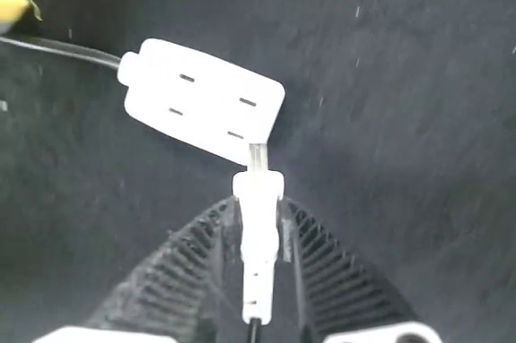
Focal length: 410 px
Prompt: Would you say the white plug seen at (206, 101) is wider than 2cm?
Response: Yes.

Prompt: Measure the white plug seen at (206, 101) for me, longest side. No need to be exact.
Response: I make the white plug seen at (206, 101) about 6cm.

